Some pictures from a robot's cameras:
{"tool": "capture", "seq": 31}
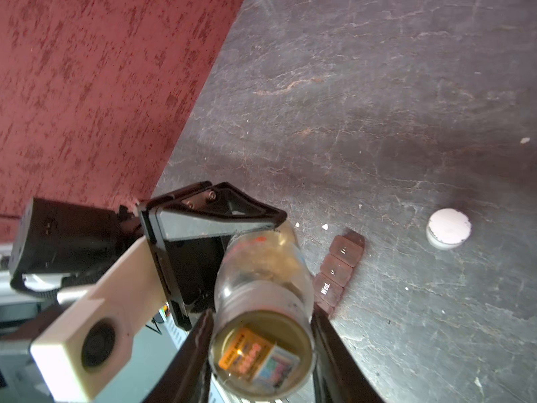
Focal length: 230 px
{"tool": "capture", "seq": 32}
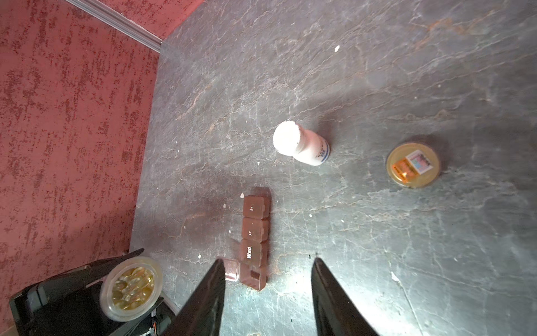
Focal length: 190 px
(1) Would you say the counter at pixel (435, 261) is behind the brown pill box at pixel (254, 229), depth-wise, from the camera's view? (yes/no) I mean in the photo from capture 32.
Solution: no
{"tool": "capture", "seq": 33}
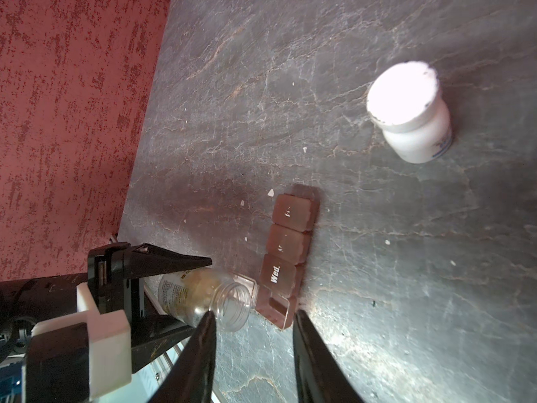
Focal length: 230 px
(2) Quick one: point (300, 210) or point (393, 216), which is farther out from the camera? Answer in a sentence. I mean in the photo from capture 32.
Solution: Point (300, 210) sits farther back.
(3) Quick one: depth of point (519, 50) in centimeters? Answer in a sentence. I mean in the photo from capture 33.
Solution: I'd say 15.0 cm.
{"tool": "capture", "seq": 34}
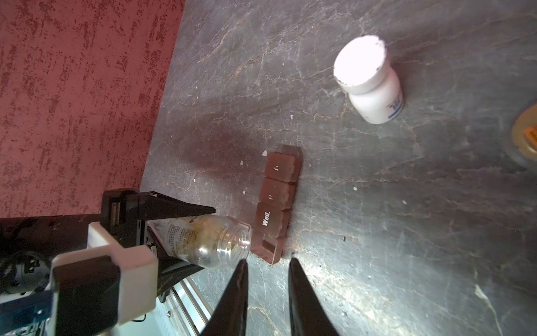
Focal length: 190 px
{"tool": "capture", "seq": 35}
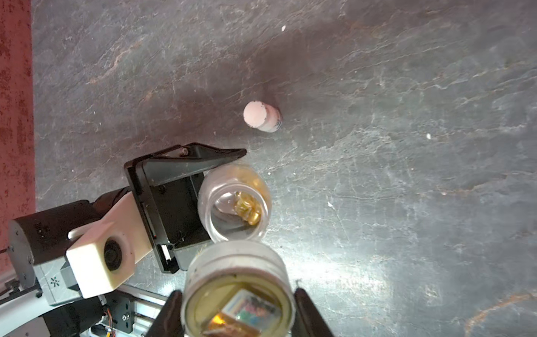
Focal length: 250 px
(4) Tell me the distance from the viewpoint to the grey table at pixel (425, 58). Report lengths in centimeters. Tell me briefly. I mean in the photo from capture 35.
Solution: Looks like 33.1 cm.
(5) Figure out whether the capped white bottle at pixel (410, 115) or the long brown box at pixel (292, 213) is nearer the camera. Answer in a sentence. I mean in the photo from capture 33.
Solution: I'd say the capped white bottle.
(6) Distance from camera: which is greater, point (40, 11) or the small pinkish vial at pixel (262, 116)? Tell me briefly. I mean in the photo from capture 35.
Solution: Looks like point (40, 11).
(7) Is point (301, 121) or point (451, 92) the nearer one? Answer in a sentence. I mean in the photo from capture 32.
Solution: Point (451, 92) sits closer.
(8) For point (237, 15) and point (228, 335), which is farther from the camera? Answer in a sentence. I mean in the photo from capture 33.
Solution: Point (237, 15) is further.
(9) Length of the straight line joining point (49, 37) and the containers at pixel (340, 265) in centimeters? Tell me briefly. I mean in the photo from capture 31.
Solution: Straight line: 68.9 cm.
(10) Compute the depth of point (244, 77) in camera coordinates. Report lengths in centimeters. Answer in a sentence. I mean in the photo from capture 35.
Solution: The camera is 39.9 cm from point (244, 77).
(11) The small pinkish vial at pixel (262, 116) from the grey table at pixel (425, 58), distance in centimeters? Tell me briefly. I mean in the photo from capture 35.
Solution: approx 20.5 cm
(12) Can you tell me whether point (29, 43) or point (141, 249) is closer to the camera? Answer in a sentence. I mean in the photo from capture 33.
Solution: Point (141, 249) is closest.
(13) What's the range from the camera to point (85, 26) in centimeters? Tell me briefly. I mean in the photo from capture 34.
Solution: Around 50.7 cm.
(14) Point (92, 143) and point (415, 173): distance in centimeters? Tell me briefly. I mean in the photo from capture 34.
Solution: Somewhere around 75.8 cm.
